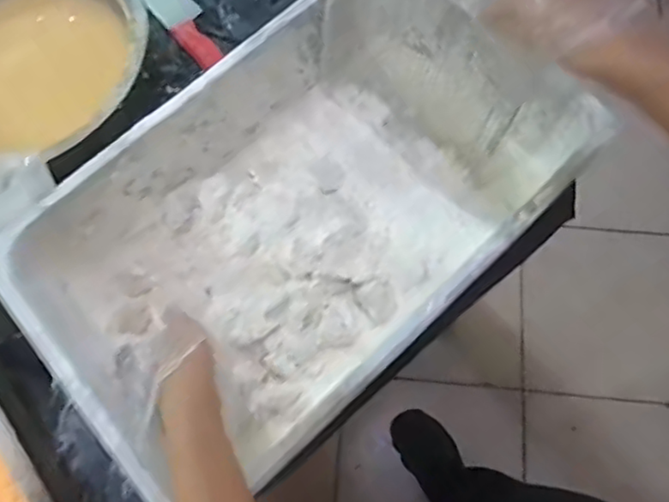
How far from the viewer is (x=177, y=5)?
0.826m

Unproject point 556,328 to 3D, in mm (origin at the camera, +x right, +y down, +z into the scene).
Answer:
(510, 175, 1486)

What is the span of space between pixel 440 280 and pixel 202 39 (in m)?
0.423

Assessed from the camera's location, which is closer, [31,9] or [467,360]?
[31,9]

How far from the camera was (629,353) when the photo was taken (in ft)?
4.836

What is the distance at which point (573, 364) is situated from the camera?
1476mm

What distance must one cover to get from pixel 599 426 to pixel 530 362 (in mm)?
198

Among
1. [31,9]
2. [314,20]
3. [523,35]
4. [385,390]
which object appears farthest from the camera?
[385,390]

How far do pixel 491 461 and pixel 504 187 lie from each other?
2.873 feet

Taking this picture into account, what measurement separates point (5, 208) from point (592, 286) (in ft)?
4.218

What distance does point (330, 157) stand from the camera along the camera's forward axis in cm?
72.4

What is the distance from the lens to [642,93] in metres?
0.409

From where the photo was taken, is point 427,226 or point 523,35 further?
point 427,226

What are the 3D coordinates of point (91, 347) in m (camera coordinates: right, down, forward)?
(-0.236, 0.093, 0.630)

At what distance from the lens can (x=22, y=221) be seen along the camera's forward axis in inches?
23.04

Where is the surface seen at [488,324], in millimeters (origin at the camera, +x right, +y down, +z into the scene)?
(349, 164, 1464)

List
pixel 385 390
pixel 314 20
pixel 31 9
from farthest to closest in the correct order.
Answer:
pixel 385 390 > pixel 31 9 > pixel 314 20

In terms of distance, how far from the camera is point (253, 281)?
668mm

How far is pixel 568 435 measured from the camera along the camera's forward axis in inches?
56.10

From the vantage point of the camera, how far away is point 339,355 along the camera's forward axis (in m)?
0.679

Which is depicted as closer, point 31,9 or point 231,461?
point 231,461

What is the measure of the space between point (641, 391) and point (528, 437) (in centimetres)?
28.5

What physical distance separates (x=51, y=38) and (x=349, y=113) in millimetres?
369
